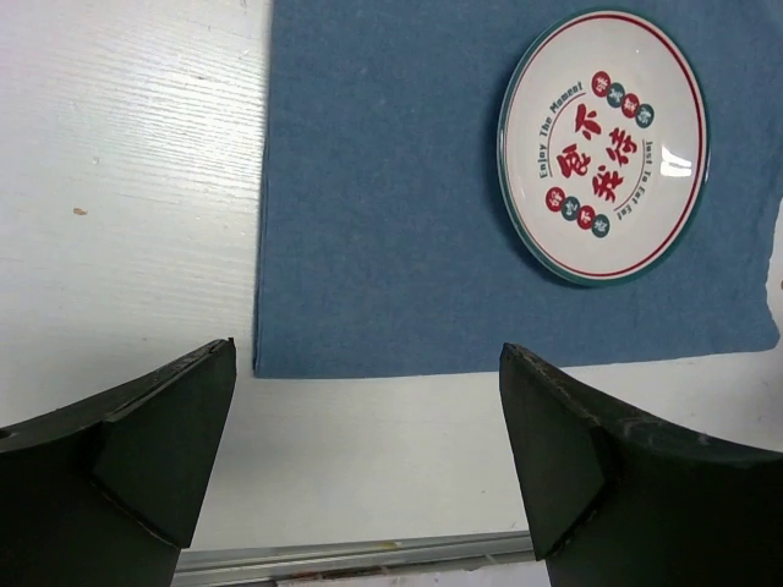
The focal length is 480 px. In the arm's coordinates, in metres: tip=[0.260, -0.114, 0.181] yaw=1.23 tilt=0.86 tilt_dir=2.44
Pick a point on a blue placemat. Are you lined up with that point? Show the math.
Blue placemat: pixel (398, 269)
Going straight down, the gripper lands at: (277, 301)
Offset right in the picture ≈ 0.080 m
Offset up in the picture ≈ 0.019 m
Picture right, in the arm's axes = (cos(yaw), sin(yaw)) = (cos(1.23), sin(1.23)) = (0.334, 0.942)
Picture up, in the arm's axes = (-sin(yaw), cos(yaw)) = (-0.942, 0.334)
Move = offset right × picture right + offset up × picture up = 0.080 × (0.334, 0.942) + 0.019 × (-0.942, 0.334) = (0.009, 0.082) m
Goal = tip + move = (0.260, -0.114) + (0.009, 0.082) = (0.269, -0.032) m
Length of the move = √(0.009² + 0.082²) = 0.082 m
Lined up (within 0.02 m)? 0.082 ≥ 0.02, so no
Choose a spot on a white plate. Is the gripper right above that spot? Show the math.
White plate: pixel (602, 133)
Going straight down, the gripper lands at: (277, 301)
Offset right in the picture ≈ 0.247 m
Offset up in the picture ≈ 0.121 m
Picture right, in the arm's axes = (cos(yaw), sin(yaw)) = (cos(1.23), sin(1.23)) = (0.334, 0.942)
Picture up, in the arm's axes = (-sin(yaw), cos(yaw)) = (-0.942, 0.334)
Move = offset right × picture right + offset up × picture up = 0.247 × (0.334, 0.942) + 0.121 × (-0.942, 0.334) = (-0.031, 0.273) m
Goal = tip + move = (0.260, -0.114) + (-0.031, 0.273) = (0.229, 0.159) m
Length of the move = √((-0.031)² + 0.273²) = 0.275 m
Lined up (within 0.02 m)? 0.275 ≥ 0.02, so no
